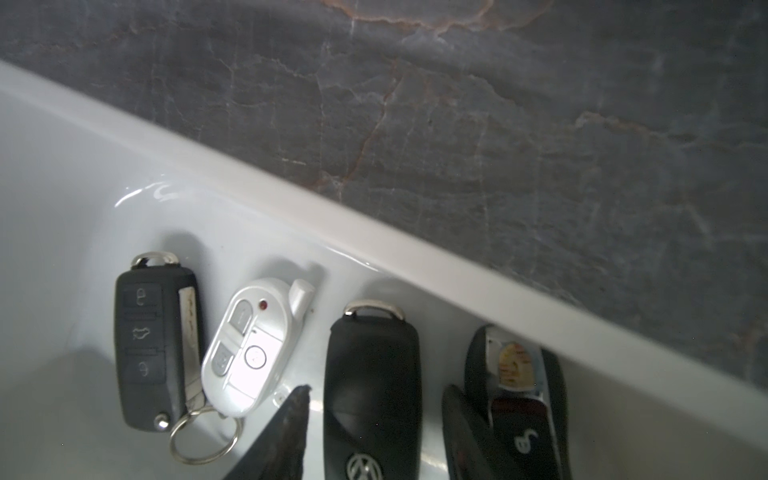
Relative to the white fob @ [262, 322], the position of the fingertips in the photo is lower.
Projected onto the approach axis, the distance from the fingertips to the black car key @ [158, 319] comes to 2 centimetres.
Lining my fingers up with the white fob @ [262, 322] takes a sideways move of 4 centimetres to the left.
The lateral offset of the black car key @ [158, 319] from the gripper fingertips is 9 centimetres to the left.
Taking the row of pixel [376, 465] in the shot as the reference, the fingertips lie above it.
